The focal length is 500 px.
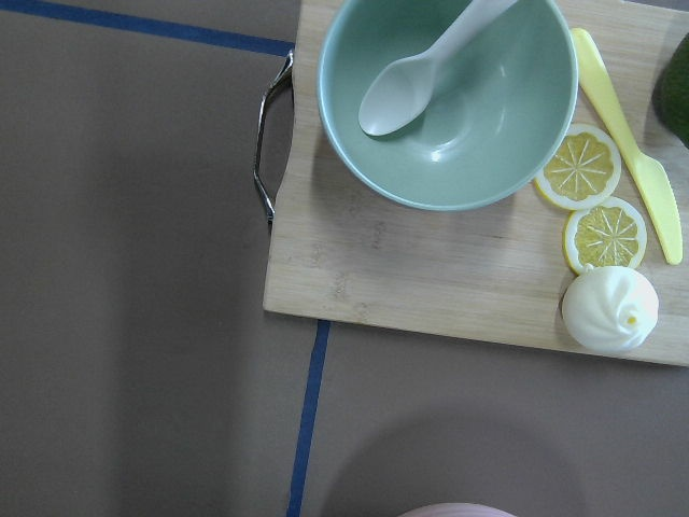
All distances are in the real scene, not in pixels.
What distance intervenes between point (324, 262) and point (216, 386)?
0.118 meters

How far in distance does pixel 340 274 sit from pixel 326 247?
0.069 feet

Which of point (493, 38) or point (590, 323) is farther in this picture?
point (590, 323)

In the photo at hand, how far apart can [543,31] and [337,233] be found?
0.561ft

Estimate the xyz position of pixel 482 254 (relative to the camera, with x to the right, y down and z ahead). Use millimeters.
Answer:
(95, -1, 346)

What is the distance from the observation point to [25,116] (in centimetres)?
33.7

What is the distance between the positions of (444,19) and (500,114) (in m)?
0.066

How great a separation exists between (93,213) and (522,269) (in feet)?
0.986

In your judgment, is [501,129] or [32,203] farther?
[32,203]

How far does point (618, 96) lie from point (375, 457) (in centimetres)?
30.6

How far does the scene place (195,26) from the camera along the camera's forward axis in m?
0.336

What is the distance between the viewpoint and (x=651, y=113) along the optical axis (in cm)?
34.3

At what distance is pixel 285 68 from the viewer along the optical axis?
33.8cm

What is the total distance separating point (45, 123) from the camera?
0.338 meters

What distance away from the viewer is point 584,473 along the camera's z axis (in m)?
0.368

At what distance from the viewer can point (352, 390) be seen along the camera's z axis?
35.8 centimetres

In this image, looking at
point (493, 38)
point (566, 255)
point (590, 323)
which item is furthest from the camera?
point (566, 255)

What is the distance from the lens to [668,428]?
0.367 m

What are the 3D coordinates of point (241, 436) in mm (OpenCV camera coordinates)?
(-75, 129, 358)

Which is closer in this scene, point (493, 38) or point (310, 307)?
point (493, 38)

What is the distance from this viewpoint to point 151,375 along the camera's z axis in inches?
13.90

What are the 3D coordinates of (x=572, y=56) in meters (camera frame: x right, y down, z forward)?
(0.121, -0.107, 0.265)

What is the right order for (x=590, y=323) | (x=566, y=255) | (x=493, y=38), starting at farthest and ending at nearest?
(x=566, y=255) → (x=590, y=323) → (x=493, y=38)
